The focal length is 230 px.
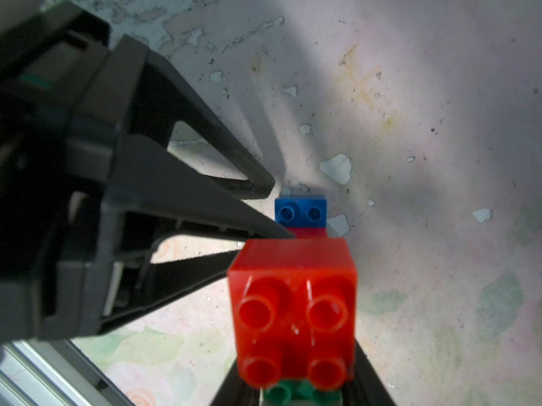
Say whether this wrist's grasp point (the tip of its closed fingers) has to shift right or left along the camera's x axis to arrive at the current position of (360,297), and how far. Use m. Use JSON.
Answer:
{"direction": "right", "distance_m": 0.055}

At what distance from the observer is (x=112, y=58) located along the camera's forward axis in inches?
3.39

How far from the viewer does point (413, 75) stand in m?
0.133

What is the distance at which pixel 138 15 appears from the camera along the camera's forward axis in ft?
0.503

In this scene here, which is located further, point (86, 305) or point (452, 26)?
point (452, 26)

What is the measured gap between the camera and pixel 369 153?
144 millimetres

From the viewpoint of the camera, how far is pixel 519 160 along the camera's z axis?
0.429 feet

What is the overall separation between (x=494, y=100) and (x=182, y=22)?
19.8 centimetres

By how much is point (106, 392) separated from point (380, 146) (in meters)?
0.288

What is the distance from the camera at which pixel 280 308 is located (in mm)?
62

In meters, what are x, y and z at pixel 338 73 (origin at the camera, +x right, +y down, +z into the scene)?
(0.043, -0.075, 0.140)

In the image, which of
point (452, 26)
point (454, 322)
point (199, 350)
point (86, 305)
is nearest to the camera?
point (86, 305)

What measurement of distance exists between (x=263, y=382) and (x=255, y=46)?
160mm

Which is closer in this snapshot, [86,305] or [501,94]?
[86,305]

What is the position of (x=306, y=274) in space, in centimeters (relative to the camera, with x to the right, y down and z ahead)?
(1.0, 1.8, 6.0)

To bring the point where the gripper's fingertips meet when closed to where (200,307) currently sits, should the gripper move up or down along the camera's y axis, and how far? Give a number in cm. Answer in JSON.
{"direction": "down", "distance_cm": 2.2}

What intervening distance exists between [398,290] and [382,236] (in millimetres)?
40

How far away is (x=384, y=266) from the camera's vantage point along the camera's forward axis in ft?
0.502

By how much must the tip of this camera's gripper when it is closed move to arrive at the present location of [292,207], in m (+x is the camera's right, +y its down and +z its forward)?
(0.003, -0.050, 0.042)

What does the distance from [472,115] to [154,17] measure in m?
0.206

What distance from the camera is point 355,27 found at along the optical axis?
0.442 ft

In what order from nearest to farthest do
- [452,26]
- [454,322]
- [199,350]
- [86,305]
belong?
[86,305] < [452,26] < [454,322] < [199,350]

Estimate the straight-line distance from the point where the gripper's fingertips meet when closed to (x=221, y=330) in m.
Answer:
0.105

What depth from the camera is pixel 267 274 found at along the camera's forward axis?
6.2cm

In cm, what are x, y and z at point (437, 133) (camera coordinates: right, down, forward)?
(10.6, -4.1, 13.6)

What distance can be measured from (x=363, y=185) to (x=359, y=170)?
1.0 centimetres
